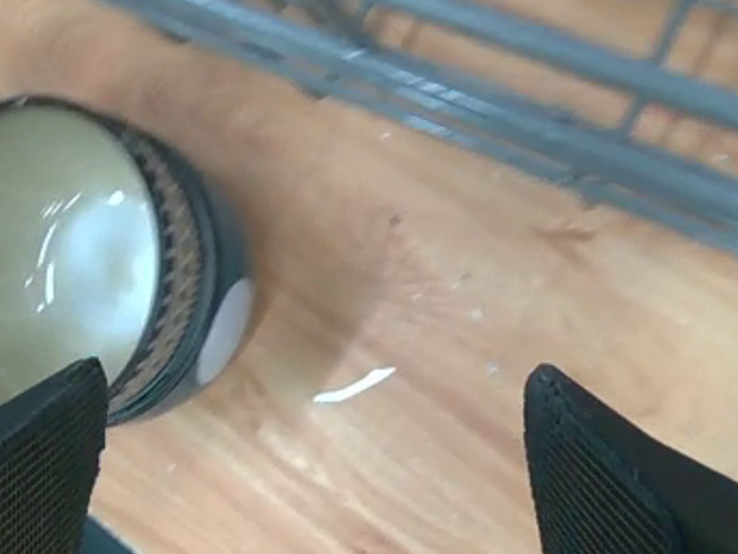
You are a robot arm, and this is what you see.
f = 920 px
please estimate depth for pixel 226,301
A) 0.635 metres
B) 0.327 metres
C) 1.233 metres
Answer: B)
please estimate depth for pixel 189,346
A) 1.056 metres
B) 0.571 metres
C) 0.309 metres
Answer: C)
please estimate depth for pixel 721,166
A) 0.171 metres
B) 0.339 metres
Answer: B)
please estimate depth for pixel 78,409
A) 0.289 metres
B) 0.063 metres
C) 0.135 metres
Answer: C)
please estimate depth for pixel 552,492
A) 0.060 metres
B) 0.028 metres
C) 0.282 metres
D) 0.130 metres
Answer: D)
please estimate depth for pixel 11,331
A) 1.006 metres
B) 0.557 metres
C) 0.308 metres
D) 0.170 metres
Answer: C)
